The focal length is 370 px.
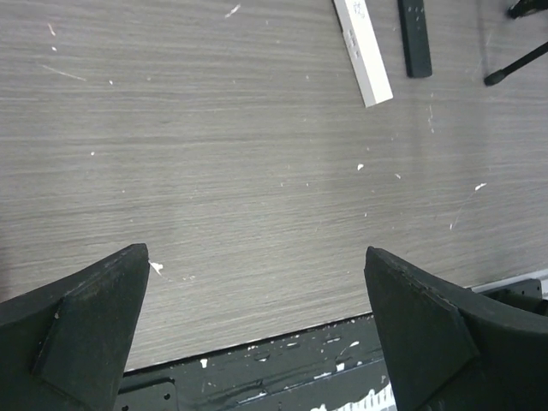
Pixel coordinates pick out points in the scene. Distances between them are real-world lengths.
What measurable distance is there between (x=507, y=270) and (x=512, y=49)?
367 mm

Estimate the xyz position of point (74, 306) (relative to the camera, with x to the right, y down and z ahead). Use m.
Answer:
(-0.049, 0.025, 0.089)

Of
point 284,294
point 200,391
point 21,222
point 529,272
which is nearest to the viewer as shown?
point 21,222

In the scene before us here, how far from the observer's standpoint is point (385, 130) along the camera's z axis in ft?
1.656

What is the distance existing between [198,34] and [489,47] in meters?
0.478

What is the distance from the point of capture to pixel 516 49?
2.065ft

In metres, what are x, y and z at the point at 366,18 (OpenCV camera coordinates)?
(0.115, -0.233, 0.463)

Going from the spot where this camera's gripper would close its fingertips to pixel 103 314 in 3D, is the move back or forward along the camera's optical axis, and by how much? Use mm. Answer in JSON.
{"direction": "back", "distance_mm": 44}

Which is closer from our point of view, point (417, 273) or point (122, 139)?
point (417, 273)

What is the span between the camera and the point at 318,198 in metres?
0.457

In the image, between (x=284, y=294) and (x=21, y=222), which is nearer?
(x=21, y=222)

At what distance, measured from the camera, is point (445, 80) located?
0.556 m

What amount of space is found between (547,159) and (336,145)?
1.465 feet

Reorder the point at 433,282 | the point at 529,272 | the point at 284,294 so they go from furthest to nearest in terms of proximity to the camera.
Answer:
the point at 529,272 > the point at 284,294 > the point at 433,282

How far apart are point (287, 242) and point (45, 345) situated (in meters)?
0.367

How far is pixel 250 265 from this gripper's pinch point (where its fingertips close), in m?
0.274

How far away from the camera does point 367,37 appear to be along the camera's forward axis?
464 mm

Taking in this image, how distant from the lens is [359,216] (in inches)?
19.04

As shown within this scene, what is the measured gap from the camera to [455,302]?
0.086 m

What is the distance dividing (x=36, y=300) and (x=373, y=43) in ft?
1.572

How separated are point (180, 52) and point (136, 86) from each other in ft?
0.198

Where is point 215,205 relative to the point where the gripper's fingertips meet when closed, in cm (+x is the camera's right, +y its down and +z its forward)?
(-5.6, -1.9, 25.2)

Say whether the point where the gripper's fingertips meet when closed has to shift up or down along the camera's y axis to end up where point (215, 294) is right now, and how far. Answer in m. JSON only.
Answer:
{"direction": "down", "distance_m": 0.078}

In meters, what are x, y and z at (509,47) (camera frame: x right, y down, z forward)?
(0.391, -0.262, 0.622)

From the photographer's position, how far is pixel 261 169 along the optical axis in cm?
42.5

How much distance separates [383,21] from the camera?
50.7 centimetres

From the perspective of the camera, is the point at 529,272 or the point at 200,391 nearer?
the point at 200,391
